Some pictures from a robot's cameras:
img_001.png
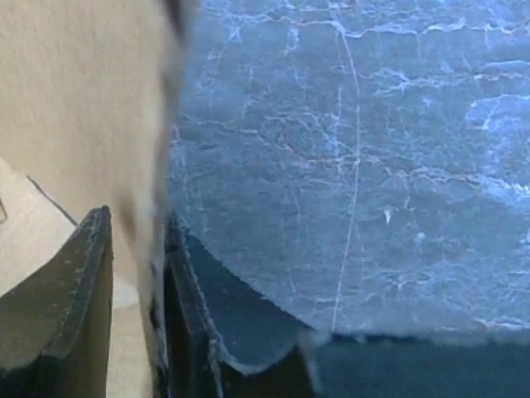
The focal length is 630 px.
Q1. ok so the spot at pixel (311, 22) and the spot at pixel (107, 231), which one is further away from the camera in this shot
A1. spot at pixel (311, 22)

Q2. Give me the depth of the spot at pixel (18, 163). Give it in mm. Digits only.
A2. 187

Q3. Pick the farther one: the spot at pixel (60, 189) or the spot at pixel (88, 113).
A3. spot at pixel (60, 189)

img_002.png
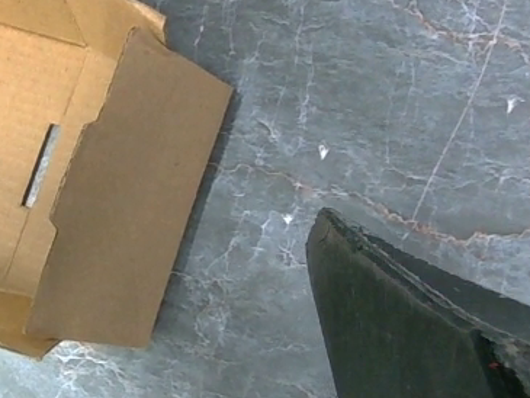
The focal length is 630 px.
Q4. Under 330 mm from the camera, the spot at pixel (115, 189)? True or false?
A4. true

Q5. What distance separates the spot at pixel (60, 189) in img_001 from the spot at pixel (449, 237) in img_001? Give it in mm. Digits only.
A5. 125

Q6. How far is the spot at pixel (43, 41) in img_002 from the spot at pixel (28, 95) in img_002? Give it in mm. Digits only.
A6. 20

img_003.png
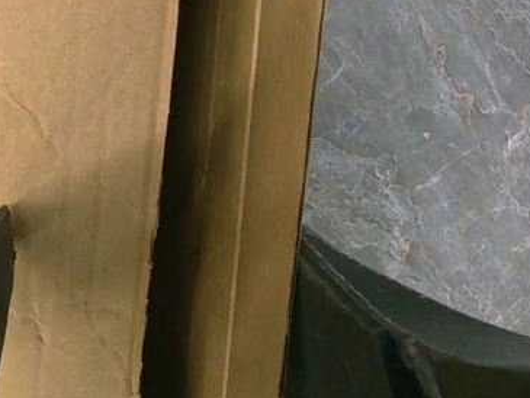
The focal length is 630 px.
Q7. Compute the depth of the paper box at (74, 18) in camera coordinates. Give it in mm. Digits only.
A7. 139

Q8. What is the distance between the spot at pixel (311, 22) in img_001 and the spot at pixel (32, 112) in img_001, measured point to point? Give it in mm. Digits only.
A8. 120

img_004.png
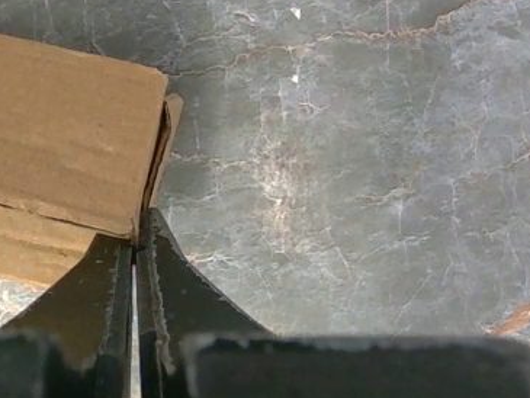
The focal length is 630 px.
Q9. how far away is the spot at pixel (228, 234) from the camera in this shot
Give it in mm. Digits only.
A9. 244

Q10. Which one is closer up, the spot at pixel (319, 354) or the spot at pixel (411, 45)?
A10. spot at pixel (319, 354)

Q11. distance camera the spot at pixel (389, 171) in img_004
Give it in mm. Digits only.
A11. 246

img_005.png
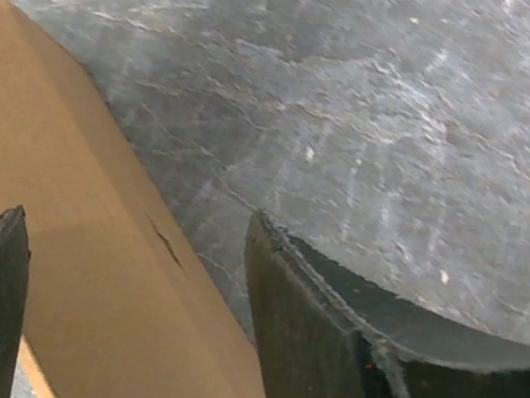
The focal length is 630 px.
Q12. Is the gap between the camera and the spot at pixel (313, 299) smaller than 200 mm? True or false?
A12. true

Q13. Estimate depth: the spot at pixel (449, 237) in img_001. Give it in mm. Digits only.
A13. 218

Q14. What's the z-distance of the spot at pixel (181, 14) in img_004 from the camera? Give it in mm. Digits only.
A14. 227

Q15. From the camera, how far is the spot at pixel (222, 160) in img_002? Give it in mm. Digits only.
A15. 205

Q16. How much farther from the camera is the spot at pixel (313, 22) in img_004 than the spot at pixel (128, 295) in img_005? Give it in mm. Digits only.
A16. 66

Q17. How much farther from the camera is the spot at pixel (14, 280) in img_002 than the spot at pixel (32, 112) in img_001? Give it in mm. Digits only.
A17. 42

